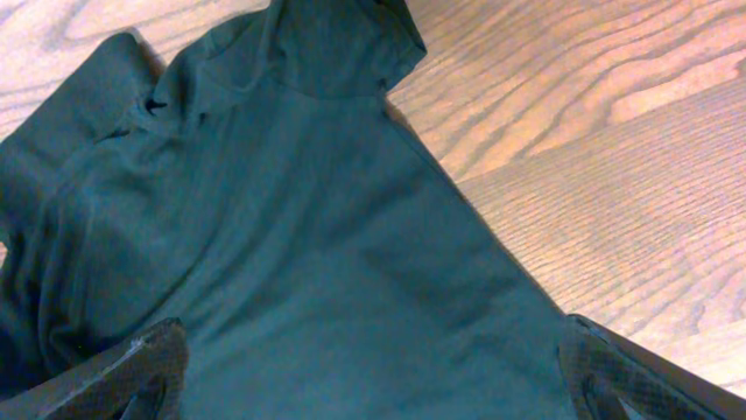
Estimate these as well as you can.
From where this photo was taken, how far away is the fabric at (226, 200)? Answer in a sentence.
Answer: I'd estimate 326 mm.
How far does the fabric sit to either side of the jaws? Tell me briefly.
Answer: Estimate: 125 mm left.
